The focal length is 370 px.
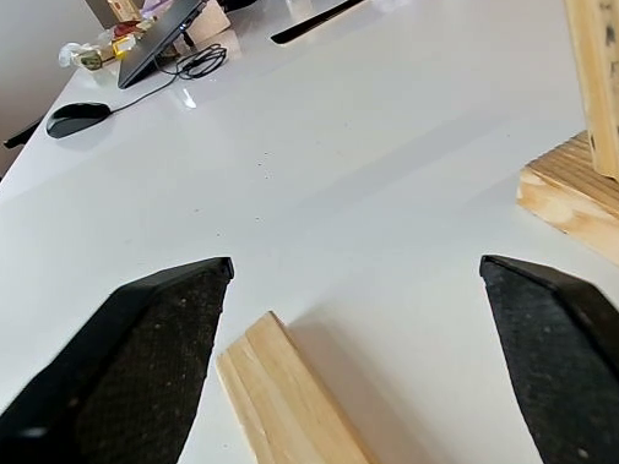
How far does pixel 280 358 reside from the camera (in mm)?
180

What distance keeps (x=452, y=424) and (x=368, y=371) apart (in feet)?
0.139

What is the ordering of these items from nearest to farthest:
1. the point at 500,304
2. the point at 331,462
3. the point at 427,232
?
the point at 500,304 → the point at 331,462 → the point at 427,232

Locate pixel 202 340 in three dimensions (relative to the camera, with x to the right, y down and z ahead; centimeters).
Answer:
(-2.4, 2.5, 8.8)

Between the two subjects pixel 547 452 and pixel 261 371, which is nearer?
pixel 547 452

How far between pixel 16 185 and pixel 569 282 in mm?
714

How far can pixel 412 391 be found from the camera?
152 mm

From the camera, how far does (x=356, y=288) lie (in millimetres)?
207

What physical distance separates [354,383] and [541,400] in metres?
0.108

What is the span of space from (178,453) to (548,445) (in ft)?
0.229

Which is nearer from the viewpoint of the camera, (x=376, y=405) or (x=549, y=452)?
(x=549, y=452)

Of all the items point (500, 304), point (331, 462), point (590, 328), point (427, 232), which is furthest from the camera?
point (427, 232)

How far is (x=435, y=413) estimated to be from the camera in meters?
0.142

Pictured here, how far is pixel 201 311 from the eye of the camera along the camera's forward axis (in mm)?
88

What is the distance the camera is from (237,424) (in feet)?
0.558

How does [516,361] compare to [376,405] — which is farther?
[376,405]

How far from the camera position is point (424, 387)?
0.151 metres

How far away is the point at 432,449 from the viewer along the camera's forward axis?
13.3 centimetres

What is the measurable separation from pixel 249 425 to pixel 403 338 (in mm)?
79

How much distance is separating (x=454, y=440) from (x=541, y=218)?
12.8 centimetres

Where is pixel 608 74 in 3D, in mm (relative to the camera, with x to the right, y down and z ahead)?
(110, -59, 129)

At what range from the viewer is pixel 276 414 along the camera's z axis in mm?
161

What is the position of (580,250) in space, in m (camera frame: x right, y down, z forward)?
(0.135, 0.009, 0.174)
